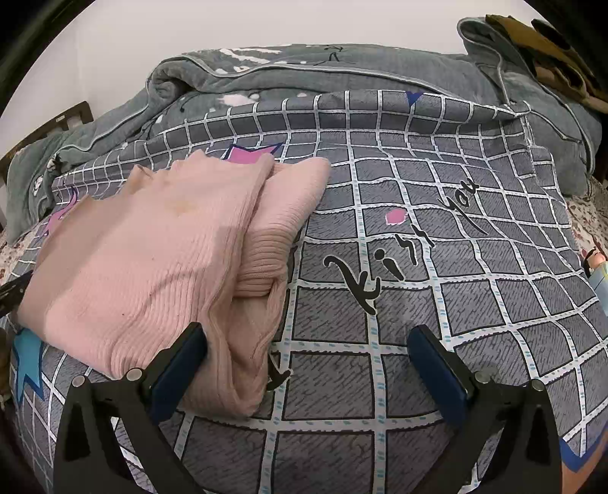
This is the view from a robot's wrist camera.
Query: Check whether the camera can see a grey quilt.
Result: yep
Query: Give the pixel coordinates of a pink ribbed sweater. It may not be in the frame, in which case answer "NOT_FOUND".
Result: <144, 258>
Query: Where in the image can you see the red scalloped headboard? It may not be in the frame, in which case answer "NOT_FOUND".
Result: NOT_FOUND
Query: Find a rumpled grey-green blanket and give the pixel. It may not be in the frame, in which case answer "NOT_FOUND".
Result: <341, 72>
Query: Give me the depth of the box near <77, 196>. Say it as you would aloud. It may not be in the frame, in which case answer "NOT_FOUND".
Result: NOT_FOUND
